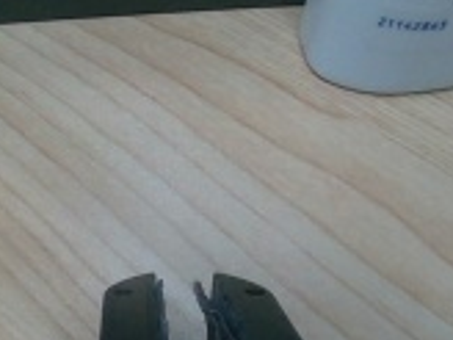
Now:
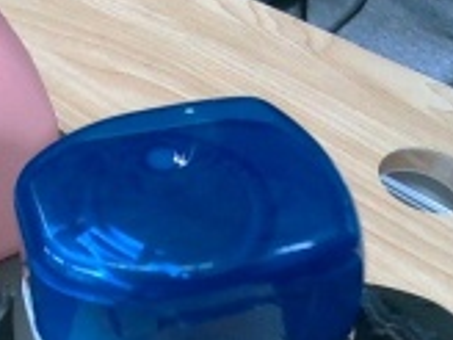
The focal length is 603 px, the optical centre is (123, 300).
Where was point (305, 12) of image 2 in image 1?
out of view
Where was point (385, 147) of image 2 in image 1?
out of view
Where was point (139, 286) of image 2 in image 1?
out of view
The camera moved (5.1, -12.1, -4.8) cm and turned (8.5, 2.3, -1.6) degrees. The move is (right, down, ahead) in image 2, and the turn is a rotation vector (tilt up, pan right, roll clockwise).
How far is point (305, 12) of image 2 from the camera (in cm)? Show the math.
Match in image 1: out of view, so can't triangulate
Estimated depth ≈ 157.1 cm
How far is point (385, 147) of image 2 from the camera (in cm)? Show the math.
Match in image 1: out of view, so can't triangulate
Estimated depth ≈ 32.8 cm
